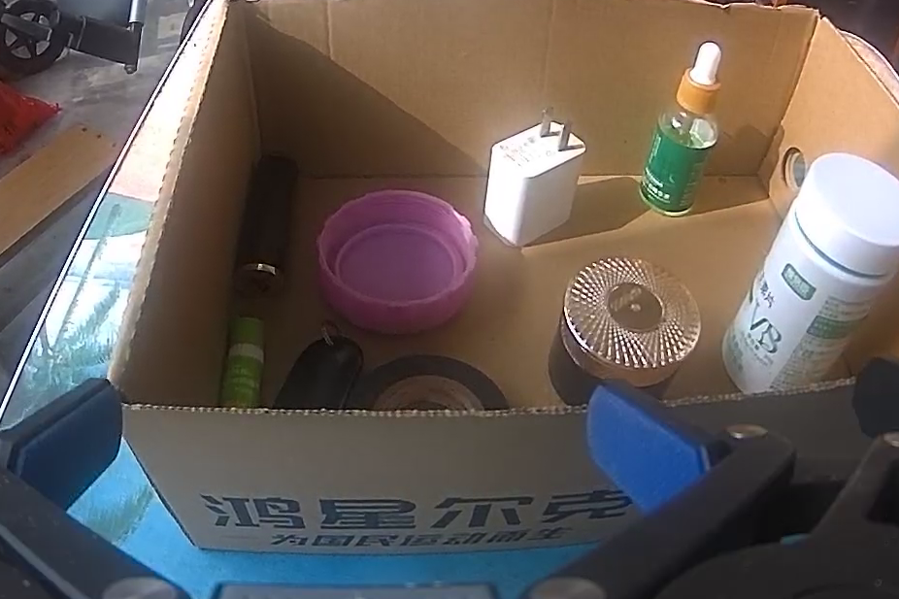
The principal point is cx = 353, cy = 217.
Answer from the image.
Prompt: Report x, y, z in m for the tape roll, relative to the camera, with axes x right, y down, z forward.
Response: (0.023, 0.071, 0.308)

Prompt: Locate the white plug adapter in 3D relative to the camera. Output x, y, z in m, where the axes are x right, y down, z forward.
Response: (0.086, -0.021, 0.345)

